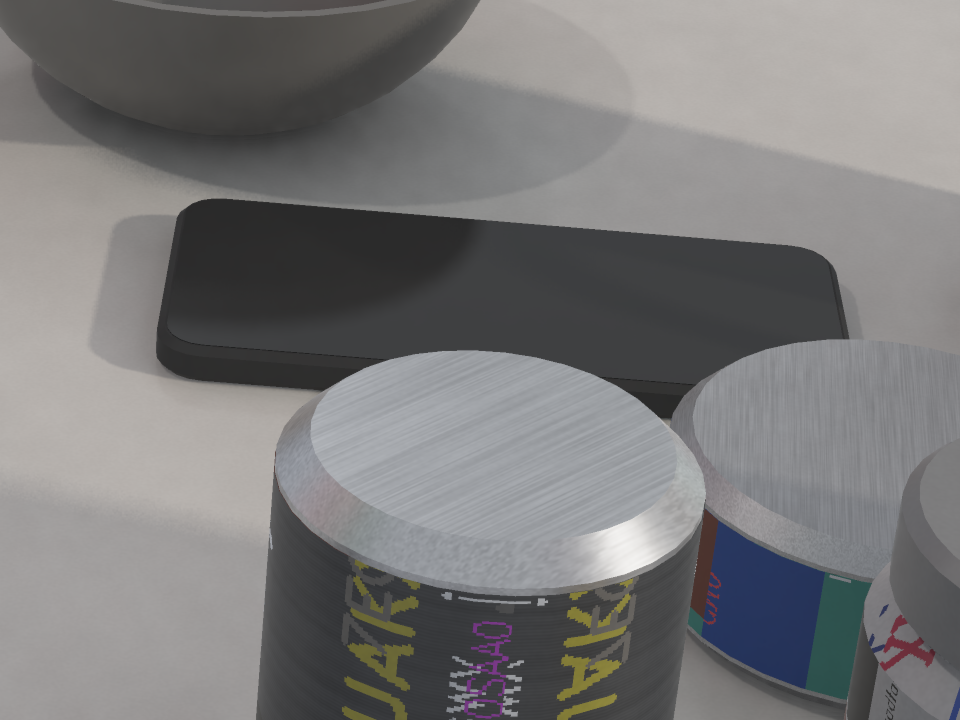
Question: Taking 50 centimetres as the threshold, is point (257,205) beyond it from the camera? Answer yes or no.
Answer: Yes.

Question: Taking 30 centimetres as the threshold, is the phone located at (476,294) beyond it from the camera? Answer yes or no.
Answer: Yes.

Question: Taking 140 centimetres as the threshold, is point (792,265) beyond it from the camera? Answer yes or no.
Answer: No.

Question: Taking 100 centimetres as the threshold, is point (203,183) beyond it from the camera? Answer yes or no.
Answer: No.

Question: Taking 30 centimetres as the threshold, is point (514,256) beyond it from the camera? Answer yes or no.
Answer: Yes.

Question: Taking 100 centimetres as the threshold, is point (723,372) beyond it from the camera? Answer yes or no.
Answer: No.

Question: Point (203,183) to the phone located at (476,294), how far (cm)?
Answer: Roughly 8.6 centimetres.

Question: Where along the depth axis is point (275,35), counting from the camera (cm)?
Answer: Roughly 72.9 centimetres.

